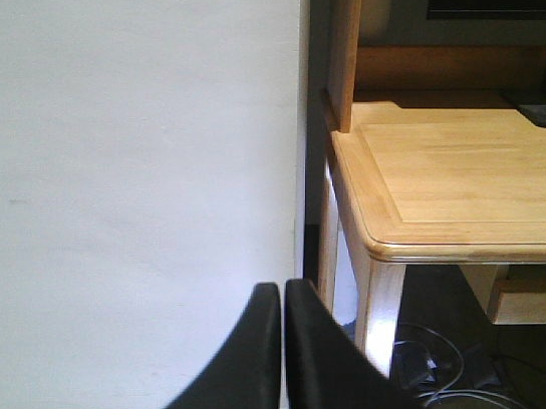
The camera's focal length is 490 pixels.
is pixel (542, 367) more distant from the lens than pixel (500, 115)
Yes
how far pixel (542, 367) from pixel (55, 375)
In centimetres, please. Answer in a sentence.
In the real scene, pixel (542, 367) and pixel (55, 375) are separated by 116.7 cm, point to point.
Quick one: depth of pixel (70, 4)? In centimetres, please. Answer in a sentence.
In this image, the depth of pixel (70, 4) is roughly 64.7 cm.
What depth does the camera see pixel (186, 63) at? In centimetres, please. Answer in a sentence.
Measured from the camera, pixel (186, 63) is 68.9 cm away.
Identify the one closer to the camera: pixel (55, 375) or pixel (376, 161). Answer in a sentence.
The nearer to the camera, of pixel (55, 375) and pixel (376, 161), is pixel (376, 161).
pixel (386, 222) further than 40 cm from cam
Yes
